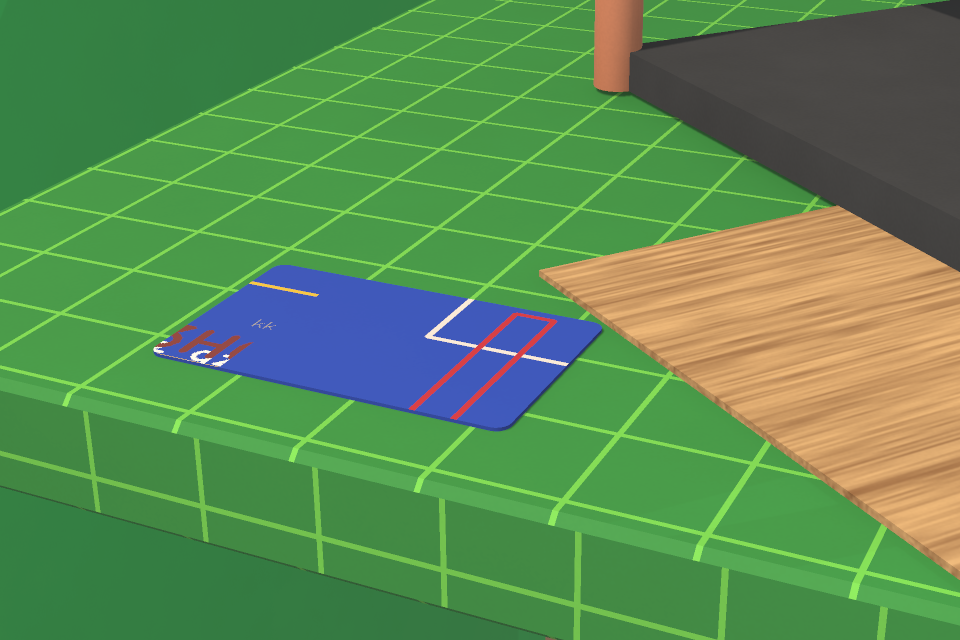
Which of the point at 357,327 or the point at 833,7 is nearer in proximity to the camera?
the point at 357,327

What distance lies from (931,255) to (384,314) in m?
0.134

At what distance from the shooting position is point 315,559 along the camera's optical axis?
1.082 ft

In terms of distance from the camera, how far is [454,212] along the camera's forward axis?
1.434 ft

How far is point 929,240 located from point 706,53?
0.140 metres

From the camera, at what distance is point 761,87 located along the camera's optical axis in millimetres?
486

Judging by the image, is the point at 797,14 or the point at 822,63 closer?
the point at 822,63

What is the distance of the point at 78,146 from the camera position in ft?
2.190

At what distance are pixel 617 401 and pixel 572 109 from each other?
0.195m

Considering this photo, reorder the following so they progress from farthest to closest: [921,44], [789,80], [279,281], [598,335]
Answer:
[921,44]
[789,80]
[279,281]
[598,335]

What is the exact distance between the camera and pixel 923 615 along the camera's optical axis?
274 millimetres

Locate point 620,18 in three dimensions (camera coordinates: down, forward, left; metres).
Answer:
(-0.094, 0.516, -0.044)

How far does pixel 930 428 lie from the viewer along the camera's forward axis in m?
0.324

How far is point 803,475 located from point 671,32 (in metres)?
0.314

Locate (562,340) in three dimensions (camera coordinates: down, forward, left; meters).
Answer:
(0.004, 0.364, -0.018)

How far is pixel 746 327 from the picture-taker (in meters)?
0.367

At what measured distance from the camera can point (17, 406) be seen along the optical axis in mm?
351

